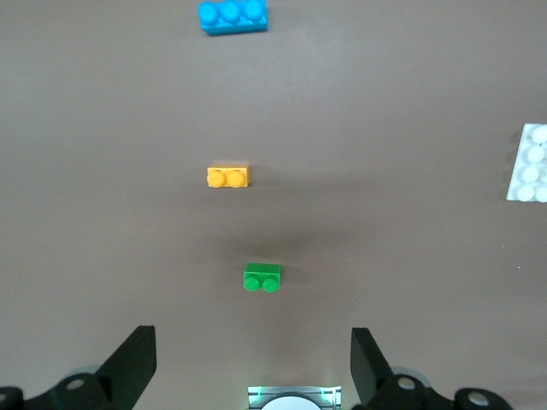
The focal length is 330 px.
In a Cartesian frame with y pointing up over the image, would subtracting the y of the green brick located at (259, 275) from the y of the yellow block located at (220, 175) give a positive or negative number?
positive
If I rotate the picture 270 degrees clockwise, is the gripper below or above the yellow block located at (220, 175)?
above
